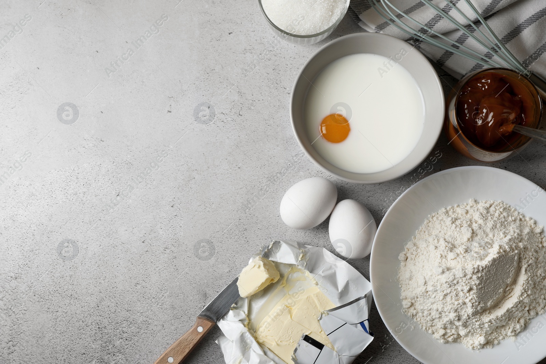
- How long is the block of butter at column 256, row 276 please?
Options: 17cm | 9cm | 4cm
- 4cm
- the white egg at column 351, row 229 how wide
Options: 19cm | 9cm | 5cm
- 5cm
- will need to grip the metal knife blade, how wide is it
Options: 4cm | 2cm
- 2cm
